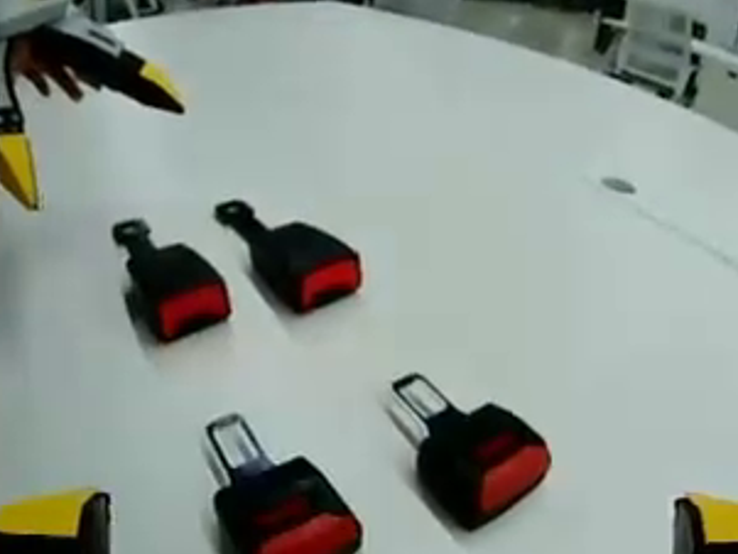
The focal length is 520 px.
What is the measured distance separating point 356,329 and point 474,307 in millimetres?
83

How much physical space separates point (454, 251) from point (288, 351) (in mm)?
164

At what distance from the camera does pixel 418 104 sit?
72.0 centimetres

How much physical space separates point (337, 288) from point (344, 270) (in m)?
0.01

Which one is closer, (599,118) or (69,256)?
(69,256)

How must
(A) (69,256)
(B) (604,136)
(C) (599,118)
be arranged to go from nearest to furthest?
(A) (69,256)
(B) (604,136)
(C) (599,118)

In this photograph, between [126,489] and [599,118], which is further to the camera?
[599,118]

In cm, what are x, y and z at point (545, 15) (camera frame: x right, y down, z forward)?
(201.2, -295.3, 515.4)

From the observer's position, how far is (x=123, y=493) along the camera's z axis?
0.21 m

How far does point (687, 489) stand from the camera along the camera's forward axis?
22.5 cm

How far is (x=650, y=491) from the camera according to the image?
225 millimetres

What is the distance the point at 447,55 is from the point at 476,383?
94.1cm

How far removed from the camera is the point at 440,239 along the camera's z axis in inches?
16.30

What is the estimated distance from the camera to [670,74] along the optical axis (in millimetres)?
2606

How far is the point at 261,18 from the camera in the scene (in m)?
1.42

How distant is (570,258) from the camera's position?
0.40 metres

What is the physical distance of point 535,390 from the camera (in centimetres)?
28.5

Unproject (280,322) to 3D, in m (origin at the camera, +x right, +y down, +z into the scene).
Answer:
(-0.055, 0.028, 0.321)

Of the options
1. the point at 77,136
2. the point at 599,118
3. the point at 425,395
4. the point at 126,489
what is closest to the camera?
the point at 126,489

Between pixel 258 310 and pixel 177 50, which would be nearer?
pixel 258 310

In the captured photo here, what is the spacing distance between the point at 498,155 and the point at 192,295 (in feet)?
1.34

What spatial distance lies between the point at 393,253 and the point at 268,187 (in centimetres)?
15.2

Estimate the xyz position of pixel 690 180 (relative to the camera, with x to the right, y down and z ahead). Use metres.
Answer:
(0.421, -0.123, 0.583)
